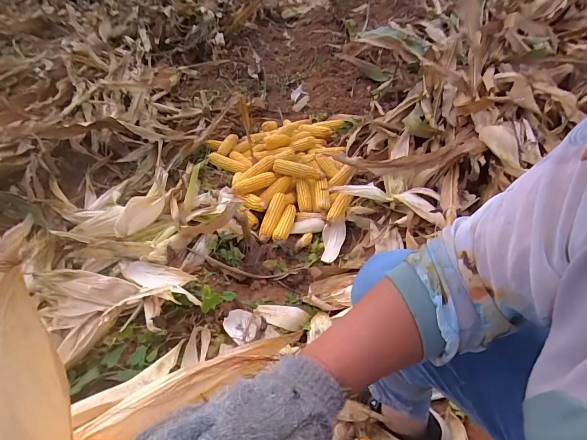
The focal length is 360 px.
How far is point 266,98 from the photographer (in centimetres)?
218.8

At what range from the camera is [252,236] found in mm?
1189

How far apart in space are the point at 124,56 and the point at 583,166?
277.6cm

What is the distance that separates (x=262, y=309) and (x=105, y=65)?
204.9cm

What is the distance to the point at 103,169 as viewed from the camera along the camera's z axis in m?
1.657

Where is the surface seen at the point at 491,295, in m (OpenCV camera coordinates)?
(0.181, 0.069, 0.331)

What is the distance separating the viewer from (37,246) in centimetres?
109.1

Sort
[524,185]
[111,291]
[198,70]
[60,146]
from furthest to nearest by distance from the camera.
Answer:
[198,70] > [60,146] > [111,291] > [524,185]

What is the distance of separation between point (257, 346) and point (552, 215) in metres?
0.280

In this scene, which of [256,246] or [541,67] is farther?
[541,67]

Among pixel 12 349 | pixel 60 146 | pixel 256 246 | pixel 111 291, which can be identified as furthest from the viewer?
pixel 60 146

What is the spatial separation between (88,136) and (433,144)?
1475 millimetres

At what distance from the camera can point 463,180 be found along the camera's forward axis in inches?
49.45

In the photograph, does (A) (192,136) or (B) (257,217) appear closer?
(B) (257,217)

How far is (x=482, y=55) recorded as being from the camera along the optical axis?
1.720 m

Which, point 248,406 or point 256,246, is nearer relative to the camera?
point 248,406

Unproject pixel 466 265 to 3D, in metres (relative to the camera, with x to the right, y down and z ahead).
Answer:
(0.165, 0.043, 0.345)

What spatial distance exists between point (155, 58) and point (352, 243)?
84.02 inches

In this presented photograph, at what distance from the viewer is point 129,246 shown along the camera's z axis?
106.6 cm

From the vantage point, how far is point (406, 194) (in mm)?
1141

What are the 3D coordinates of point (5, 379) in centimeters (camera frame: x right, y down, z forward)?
(-19.4, 10.7, 24.2)

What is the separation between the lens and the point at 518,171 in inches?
44.33

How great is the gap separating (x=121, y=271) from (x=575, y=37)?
2297 millimetres
